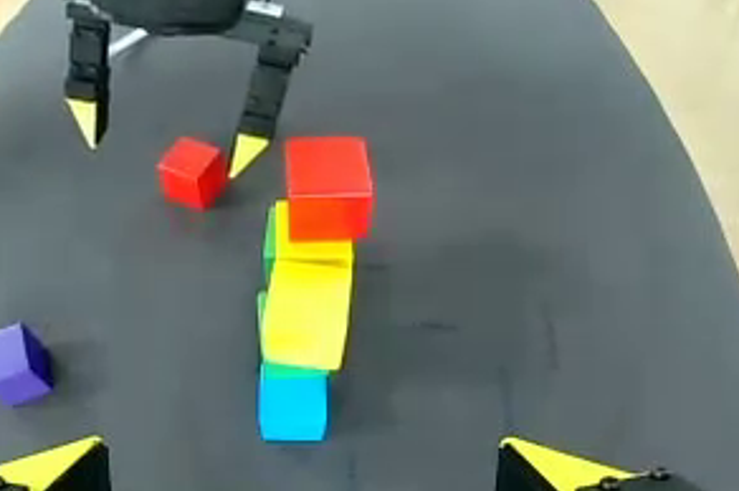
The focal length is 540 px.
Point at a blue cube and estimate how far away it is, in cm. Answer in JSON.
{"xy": [292, 398], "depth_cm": 23.4}
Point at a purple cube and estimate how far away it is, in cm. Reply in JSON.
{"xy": [16, 368], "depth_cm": 23.3}
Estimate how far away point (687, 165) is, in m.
0.381
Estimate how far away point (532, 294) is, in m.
0.304
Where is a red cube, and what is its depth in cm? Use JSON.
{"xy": [332, 183], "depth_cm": 19.1}
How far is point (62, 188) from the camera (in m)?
0.342
